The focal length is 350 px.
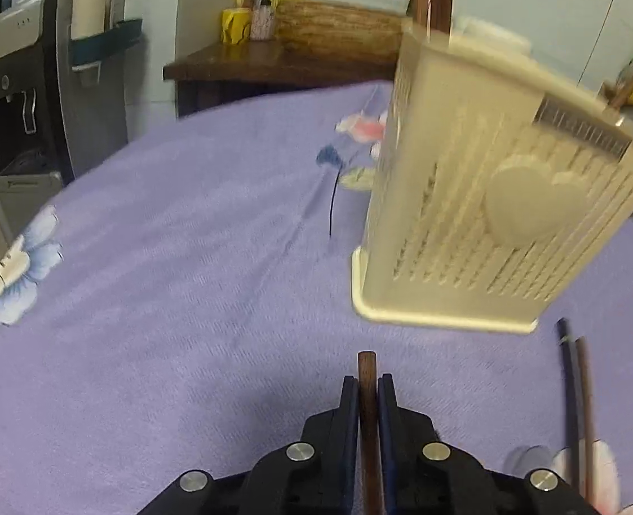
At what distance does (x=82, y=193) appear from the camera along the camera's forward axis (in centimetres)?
25.8

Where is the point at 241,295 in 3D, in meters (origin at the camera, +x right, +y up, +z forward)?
(-0.045, -0.022, 0.203)

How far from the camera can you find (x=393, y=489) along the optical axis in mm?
63

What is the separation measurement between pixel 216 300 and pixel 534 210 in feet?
0.578

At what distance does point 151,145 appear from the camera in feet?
1.070

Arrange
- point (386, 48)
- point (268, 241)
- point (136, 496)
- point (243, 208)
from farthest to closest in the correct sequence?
point (386, 48), point (243, 208), point (268, 241), point (136, 496)

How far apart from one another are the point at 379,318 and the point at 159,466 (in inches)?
5.74

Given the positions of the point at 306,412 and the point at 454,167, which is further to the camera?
the point at 306,412

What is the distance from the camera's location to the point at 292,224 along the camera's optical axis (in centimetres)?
25.2

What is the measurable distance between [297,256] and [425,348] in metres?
0.102

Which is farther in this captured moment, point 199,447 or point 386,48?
point 386,48

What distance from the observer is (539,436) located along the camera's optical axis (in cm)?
14.8

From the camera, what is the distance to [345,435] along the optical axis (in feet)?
0.263

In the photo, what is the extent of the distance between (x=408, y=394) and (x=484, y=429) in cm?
4.8

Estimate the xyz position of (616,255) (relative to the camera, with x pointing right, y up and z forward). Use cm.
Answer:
(34.3, 1.4, 29.0)

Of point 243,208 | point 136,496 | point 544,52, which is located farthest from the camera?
point 544,52

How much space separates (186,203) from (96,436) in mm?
181

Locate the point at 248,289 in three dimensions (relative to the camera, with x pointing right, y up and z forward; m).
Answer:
(-0.042, -0.019, 0.207)

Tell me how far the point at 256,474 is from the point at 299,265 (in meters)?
0.164

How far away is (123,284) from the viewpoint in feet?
0.656

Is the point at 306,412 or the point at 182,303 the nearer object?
the point at 306,412

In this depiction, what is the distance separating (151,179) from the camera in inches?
11.09

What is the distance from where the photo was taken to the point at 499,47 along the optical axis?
50.6 centimetres
